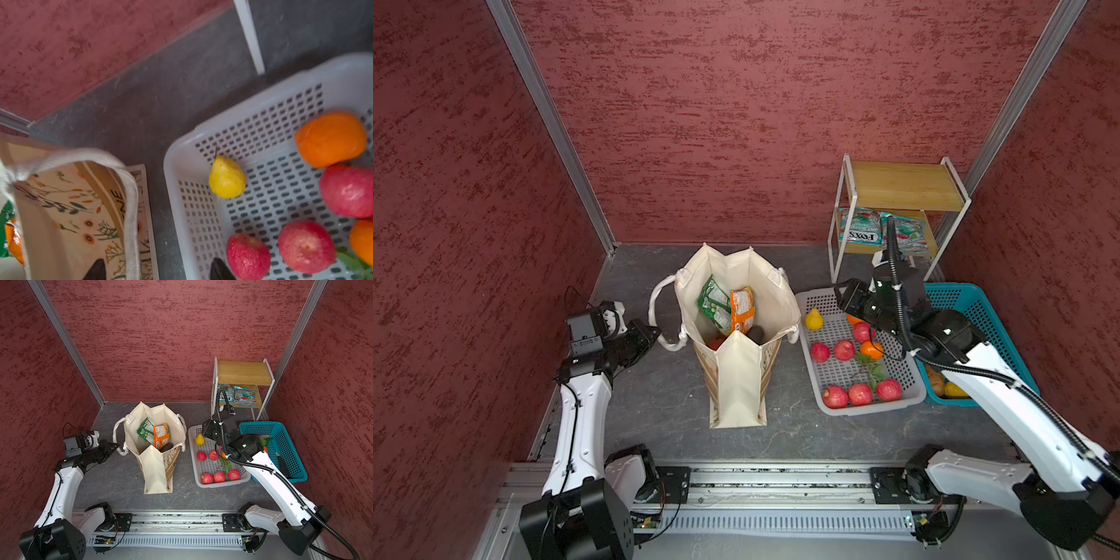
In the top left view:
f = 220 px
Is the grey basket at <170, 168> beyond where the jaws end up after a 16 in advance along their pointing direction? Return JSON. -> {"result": false}
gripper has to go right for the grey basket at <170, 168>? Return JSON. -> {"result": true}
